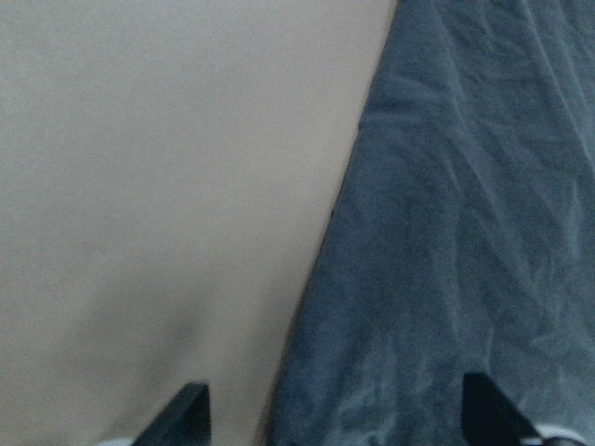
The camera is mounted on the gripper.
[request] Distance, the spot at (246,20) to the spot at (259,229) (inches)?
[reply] 2.9
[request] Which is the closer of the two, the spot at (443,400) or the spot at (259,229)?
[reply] spot at (259,229)
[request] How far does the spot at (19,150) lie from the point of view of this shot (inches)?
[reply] 4.3
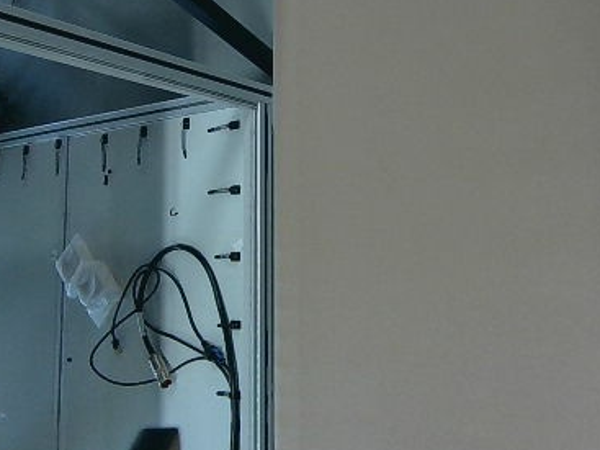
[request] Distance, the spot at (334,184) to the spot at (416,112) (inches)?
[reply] 2.9
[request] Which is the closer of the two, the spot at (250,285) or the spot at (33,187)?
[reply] spot at (250,285)
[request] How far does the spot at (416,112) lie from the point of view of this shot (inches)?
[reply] 18.3
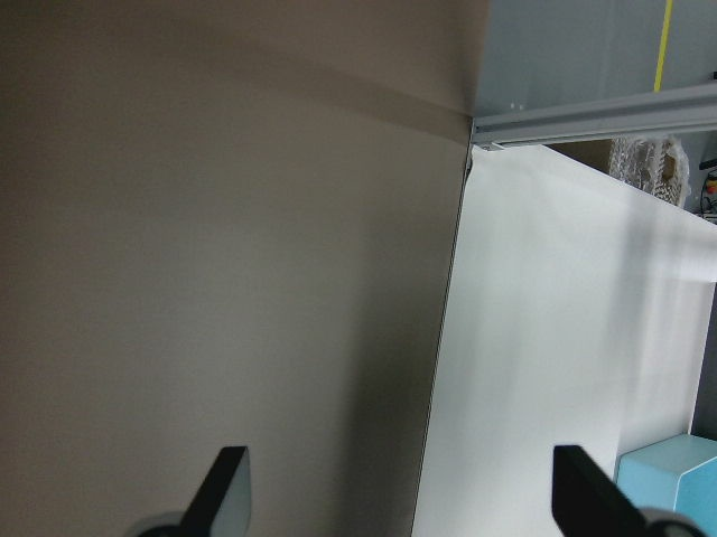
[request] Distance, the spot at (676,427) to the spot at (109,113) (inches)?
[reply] 46.8
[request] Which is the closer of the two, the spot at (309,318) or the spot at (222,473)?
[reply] spot at (222,473)
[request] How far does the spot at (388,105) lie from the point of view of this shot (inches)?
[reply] 20.7
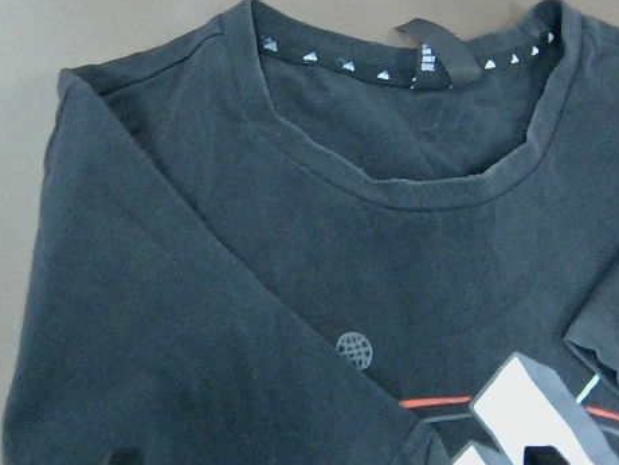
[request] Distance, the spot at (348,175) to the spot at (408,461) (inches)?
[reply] 5.3
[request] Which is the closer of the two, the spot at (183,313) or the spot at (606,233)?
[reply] spot at (183,313)
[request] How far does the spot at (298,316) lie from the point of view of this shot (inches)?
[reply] 11.0
